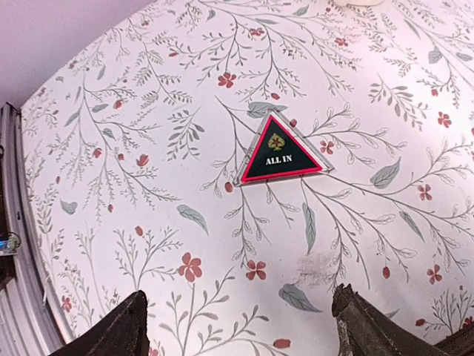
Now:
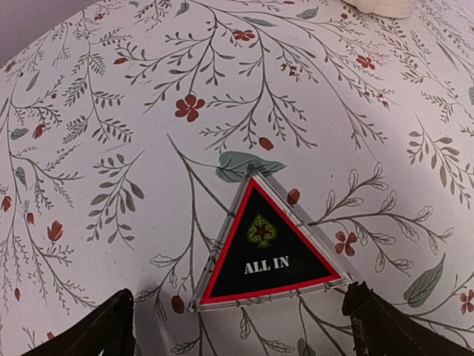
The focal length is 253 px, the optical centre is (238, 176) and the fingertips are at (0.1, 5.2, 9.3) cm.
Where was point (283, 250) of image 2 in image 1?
[288, 152]
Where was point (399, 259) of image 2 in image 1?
[364, 158]
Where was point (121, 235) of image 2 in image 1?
[191, 153]
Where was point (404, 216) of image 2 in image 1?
[366, 133]
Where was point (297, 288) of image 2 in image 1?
[298, 173]
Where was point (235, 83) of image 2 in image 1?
[253, 63]
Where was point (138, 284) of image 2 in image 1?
[203, 179]
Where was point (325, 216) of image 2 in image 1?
[312, 132]
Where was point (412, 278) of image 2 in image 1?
[375, 170]
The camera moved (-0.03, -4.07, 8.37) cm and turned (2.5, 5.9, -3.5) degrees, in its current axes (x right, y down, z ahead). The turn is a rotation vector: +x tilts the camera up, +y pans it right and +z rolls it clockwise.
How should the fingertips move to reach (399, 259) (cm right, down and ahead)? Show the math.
In image 1: (364, 158)
Lens distortion: too large to triangulate
Depth ≈ 10.0 cm
Right of the camera ≈ 7.8 cm
Down from the camera ≈ 4.0 cm
Offset = (right, down, depth) − fingertips = (7.8, 4.0, 10.0) − (0.1, 5.2, 9.3) = (7.7, -1.2, 0.7) cm
Between the fingers? no
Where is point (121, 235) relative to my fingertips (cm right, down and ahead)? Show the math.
In image 1: (191, 153)
Lens distortion: large, but it has little effect on this depth
With the camera's turn undone = (191, 153) rotated by (-2.5, -5.9, 3.5) degrees = (165, 160)
Parallax in y = 160 − 235 = -75 px
Pixels from centre = 160 − 176 = -16 px
Depth = (focal length × move down − pixels from centre × move ahead) / parallax = (253 × (-4.07) − (-16) × 8.37) / (-75) = (-1029.71 − (-133.92)) / (-75) = -895.79 / (-75) = 11.9 cm
Right of the camera ≈ -6.0 cm
Down from the camera ≈ 3.1 cm
Offset = (right, down, depth) − fingertips = (-6.0, 3.1, 11.9) − (0.1, 5.2, 9.3) = (-6.1, -2.1, 2.6) cm
Between the fingers? no
